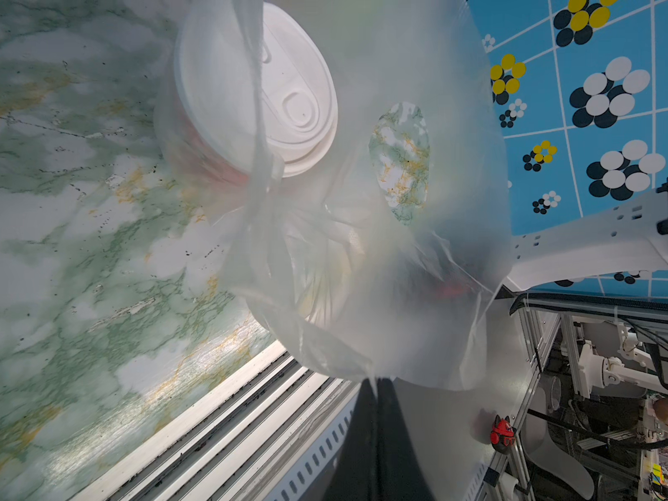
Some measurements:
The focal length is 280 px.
Q1. How far does pixel (578,346) lie from the point of view of this shot?
A1. 40.2 in.

Q2. Depth-wise, how much farther is pixel (591,264) than pixel (299,67)?
A2. Depth difference is 3.7 in.

Q3. If I'm looking through this camera, how far away is pixel (52,405)?
A3. Close to 9.7 in.

Q4. How far apart are pixel (299,67) and pixel (361,431) in real space, point to point?
A4. ~6.8 in

